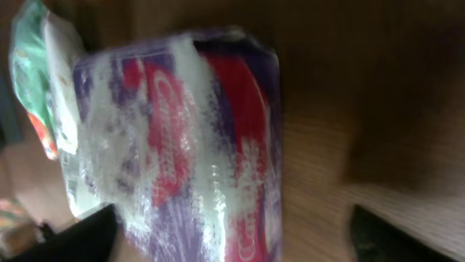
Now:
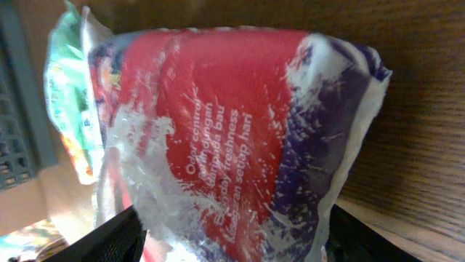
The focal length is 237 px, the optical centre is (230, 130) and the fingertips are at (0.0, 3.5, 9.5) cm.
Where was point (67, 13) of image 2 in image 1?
[32, 3]
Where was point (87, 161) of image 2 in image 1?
[52, 137]
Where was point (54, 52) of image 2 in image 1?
[18, 39]
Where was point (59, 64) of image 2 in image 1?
[24, 50]
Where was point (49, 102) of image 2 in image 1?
[14, 81]
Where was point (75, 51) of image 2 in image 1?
[38, 40]
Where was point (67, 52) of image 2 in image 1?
[31, 40]
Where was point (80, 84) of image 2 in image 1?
[43, 68]
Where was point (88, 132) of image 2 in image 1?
[52, 111]
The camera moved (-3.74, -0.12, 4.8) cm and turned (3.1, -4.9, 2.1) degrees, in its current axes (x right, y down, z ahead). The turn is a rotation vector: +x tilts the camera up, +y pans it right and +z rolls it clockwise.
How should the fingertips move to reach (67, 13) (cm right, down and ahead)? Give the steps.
In image 1: (32, 3)
Lens distortion: small
With the camera's turn undone = (32, 3) rotated by (-3.1, 4.9, -2.1) degrees = (65, 33)
Disparity in y = 33 - 13 = 20 px
Pixels from centre = 33 - 130 = -97 px
Depth = (focal length × move down - pixels from centre × move ahead) / disparity = (237 × (-0.12) - (-97) × 4.8) / 20 = (-28.44 - (-465.6)) / 20 = 437.16 / 20 = 21.9 cm
Right of the camera ≈ -15.3 cm
Down from the camera ≈ -10.9 cm
From the fingertips = (right, down, depth) - fingertips = (-15.3, -10.9, 21.9) - (0.0, 3.5, 9.5) = (-15.3, -14.4, 12.4) cm
Would the fingertips close on that exact spot? no
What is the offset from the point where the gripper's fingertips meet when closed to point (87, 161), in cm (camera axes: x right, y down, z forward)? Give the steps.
In image 1: (52, 137)
Lens distortion: small
With the camera's turn undone = (52, 137) rotated by (-3.1, 4.9, -2.1) degrees = (82, 155)
Disparity in y = 155 - 161 = -6 px, too small to triangulate
Depth by eye ≈ 28.1 cm
Right of the camera ≈ -17.1 cm
Down from the camera ≈ 3.8 cm
From the fingertips = (right, down, depth) - fingertips = (-17.1, 3.8, 28.1) - (0.0, 3.5, 9.5) = (-17.1, 0.3, 18.6) cm
Would the fingertips close on that exact spot? no
